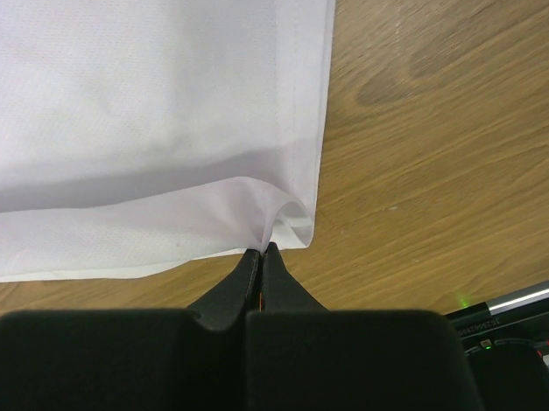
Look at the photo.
> What's the depth of the spot at (13, 226) in this frame? Tell me briefly.
The spot at (13, 226) appears at a camera distance of 16.0cm.
> Tell me the depth offset from the spot at (47, 56) to the spot at (475, 107). Use a full sentence.
In this image, the spot at (475, 107) is behind the spot at (47, 56) by roughly 3.6cm.
> Which of the spot at (12, 118) and the spot at (258, 302) is the camera farther from? Use a full sentence.
Depth comparison of the spot at (12, 118) and the spot at (258, 302): the farther is the spot at (12, 118).
> please estimate depth for the spot at (400, 115)
Tell me briefly.
The depth at the spot at (400, 115) is 15.2cm.
> Now find how far the spot at (400, 115) is from the spot at (47, 56). Tell me briefly.
The spot at (47, 56) and the spot at (400, 115) are 13.8cm apart.
> Can you estimate how far the spot at (258, 302) is from the spot at (12, 118)? Use a full sentence.
Measured point to point, the spot at (12, 118) and the spot at (258, 302) are 11.3cm apart.
> Please report the distance between the lens and the spot at (427, 308). Tell me briefly.
The spot at (427, 308) lies at roughly 24.8cm from the camera.
> Estimate how far the spot at (475, 107) lies from the spot at (13, 226) in the physical scene. Use a full sentence.
The distance of the spot at (13, 226) from the spot at (475, 107) is about 21.8cm.
